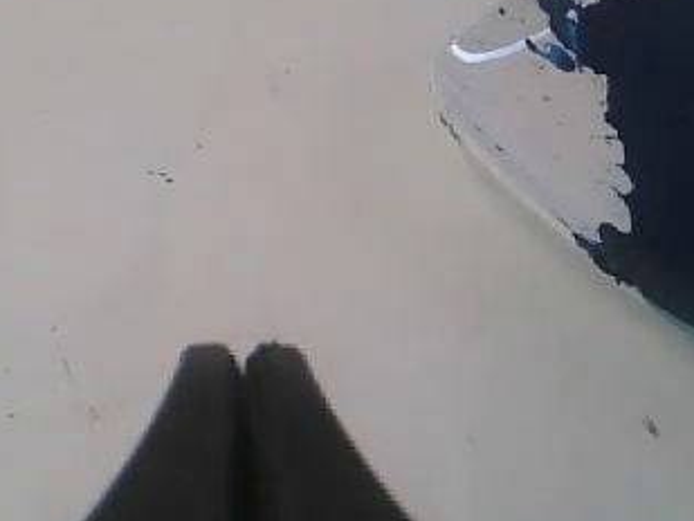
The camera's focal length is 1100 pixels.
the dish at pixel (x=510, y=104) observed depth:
312 millimeters
